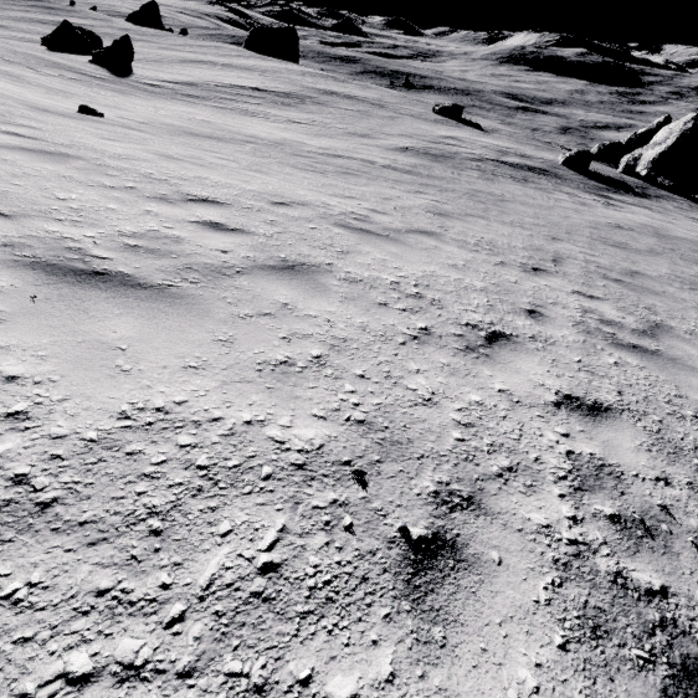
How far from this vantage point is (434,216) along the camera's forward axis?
30.1ft

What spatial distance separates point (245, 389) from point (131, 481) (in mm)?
813

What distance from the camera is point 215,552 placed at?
1426 mm

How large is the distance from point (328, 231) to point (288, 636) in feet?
16.9

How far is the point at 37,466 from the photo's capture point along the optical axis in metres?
1.50

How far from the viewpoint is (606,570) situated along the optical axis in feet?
6.32

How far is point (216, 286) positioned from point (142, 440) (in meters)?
1.84

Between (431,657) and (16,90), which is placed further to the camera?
(16,90)

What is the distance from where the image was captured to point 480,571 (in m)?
1.70

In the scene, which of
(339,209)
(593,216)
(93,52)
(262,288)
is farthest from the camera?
(93,52)

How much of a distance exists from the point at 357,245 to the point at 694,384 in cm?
438

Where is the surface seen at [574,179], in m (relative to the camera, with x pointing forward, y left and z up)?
(24.57, -13.88, 10.44)

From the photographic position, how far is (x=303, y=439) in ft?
6.79

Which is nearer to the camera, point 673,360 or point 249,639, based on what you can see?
point 249,639

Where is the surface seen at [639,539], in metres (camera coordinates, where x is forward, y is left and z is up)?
(2.20, -1.61, -1.06)

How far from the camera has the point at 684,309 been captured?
7789 millimetres

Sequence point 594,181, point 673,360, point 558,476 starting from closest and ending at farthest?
point 558,476 < point 673,360 < point 594,181

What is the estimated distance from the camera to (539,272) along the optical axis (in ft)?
23.9

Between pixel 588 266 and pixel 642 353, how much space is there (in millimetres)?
4596

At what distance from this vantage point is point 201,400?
6.84 ft

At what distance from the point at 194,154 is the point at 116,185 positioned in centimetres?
450

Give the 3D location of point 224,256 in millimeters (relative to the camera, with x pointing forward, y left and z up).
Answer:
(3886, 1218, 903)
